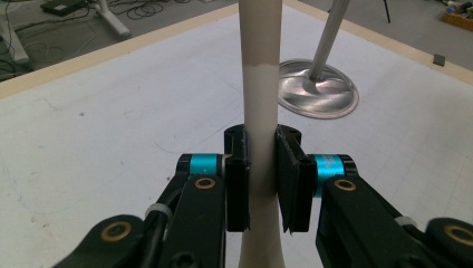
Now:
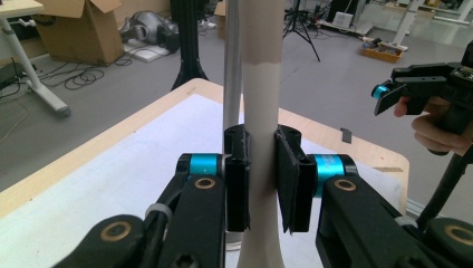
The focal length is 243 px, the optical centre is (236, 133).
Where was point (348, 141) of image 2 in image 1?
[440, 64]
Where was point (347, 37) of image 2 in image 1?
[427, 1]
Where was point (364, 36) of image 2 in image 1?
[449, 0]
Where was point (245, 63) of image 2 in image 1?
moved
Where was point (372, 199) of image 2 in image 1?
on the gripper
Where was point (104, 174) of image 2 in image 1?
[190, 46]
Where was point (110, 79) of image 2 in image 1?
[169, 14]
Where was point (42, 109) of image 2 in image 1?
[107, 33]
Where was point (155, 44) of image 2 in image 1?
out of view
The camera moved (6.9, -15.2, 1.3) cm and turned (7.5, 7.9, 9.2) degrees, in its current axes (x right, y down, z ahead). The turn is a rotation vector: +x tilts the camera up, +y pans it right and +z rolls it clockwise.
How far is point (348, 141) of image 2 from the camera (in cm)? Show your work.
Same point in image 1: (440, 64)
Lens distortion: small
With the camera's turn undone = (440, 64) rotated by (-7.5, -7.9, -9.2) degrees = (374, 77)
Disparity in y = 77 - 141 = -64 px
Pixels from centre = 77 - 133 = -56 px
Depth = (focal length * move down - pixels from centre * move ahead) / disparity = (243 * (-15.2) - (-56) * 1.3) / (-64) = (-3693.6 - (-72.8)) / (-64) = -3620.8 / (-64) = 56.6 cm
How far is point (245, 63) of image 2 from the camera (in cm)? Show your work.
Same point in image 1: it moved, so can't triangulate
Estimated depth ≈ 8.8 cm
